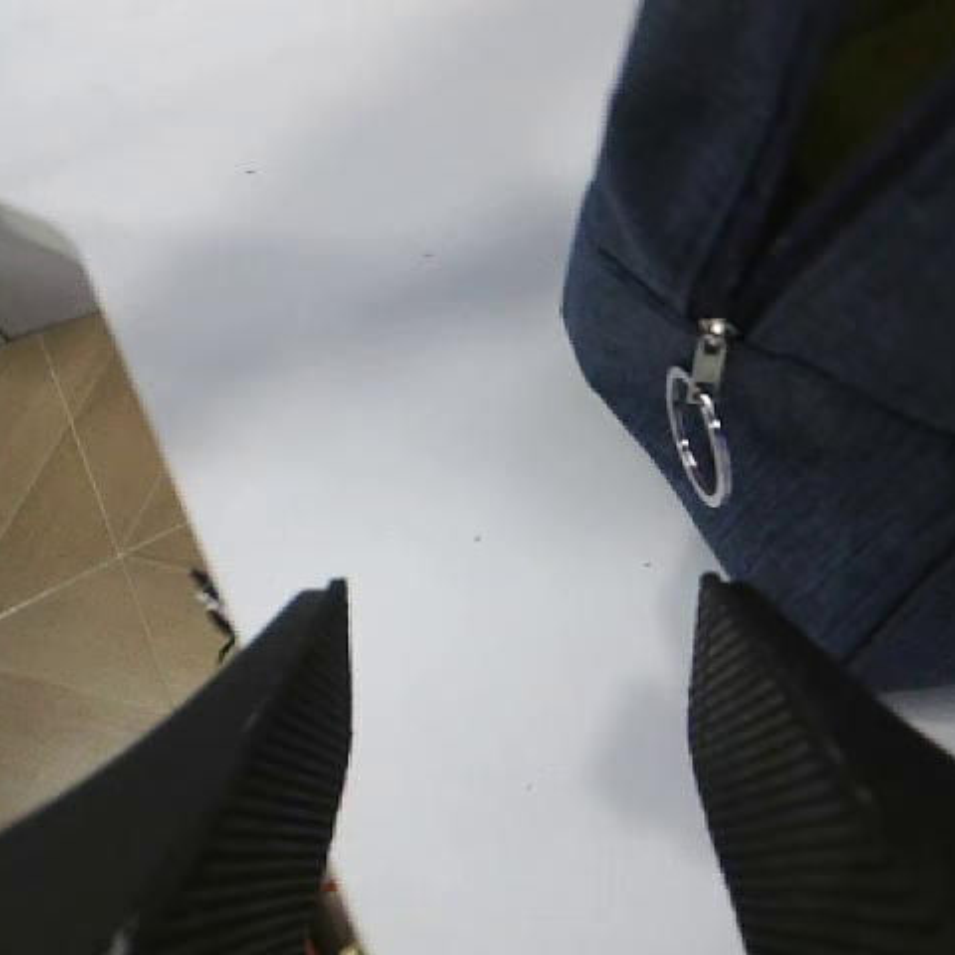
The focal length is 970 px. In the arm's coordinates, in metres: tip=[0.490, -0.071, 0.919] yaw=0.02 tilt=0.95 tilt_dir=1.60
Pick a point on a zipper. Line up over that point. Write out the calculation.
Zipper: pixel (753, 263)
Going straight down, the gripper lands at: (520, 822)
Offset right in the picture: about 0.039 m
Offset up in the picture: about 0.065 m
Picture right, in the arm's axes = (cos(yaw), sin(yaw)) = (cos(0.02), sin(0.02)) = (1.000, 0.020)
Picture up, in the arm's axes = (-sin(yaw), cos(yaw)) = (-0.020, 1.000)
Move = offset right * picture right + offset up * picture up = 0.039 * (1.000, 0.020) + 0.065 * (-0.020, 1.000) = (0.038, 0.066) m
New position = tip + move = (0.490, -0.071) + (0.038, 0.066) = (0.528, -0.005) m
Distance to move = sqrt(0.038^2 + 0.066^2) = 0.076 m
Lined up before moving (within 0.02 m)? 0.076 >= 0.02, so no
